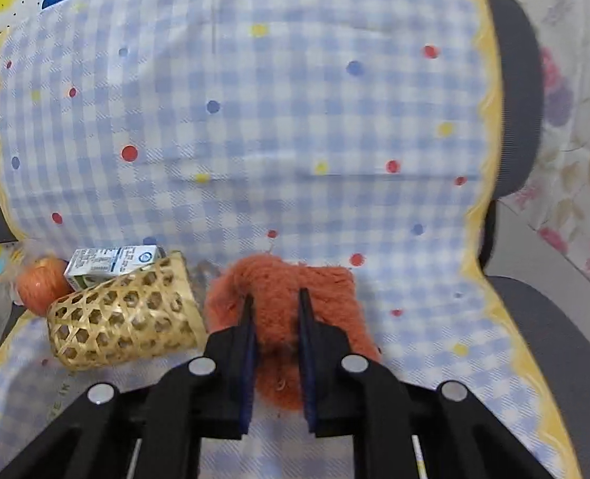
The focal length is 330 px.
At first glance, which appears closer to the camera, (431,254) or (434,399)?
(434,399)

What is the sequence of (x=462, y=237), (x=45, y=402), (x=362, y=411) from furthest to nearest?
(x=462, y=237), (x=45, y=402), (x=362, y=411)

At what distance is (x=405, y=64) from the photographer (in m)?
0.26

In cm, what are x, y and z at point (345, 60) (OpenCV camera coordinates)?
(4.8, -16.0, 25.8)

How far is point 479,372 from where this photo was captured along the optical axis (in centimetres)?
24.1

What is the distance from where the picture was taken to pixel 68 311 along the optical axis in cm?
20.9

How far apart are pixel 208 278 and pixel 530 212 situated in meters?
0.56

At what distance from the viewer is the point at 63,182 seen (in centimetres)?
26.7

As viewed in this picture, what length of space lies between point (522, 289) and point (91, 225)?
0.49 m

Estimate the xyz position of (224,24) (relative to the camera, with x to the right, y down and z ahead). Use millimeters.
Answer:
(-60, -189, 236)

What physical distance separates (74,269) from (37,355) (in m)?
0.11

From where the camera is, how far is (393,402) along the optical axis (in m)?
0.06

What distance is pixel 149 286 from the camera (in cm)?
22.3

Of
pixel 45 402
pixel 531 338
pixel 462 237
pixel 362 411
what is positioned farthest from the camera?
pixel 462 237

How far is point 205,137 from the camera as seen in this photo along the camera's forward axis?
0.27m

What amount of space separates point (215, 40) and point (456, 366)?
35.8 cm

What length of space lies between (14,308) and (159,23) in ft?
1.32

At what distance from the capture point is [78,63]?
0.23 m

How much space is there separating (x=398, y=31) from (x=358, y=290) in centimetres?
26.8

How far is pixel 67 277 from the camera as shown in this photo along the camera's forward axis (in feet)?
0.92

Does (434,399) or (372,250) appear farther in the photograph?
(372,250)

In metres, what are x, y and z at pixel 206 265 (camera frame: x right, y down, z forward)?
(-0.095, 0.029, 0.343)
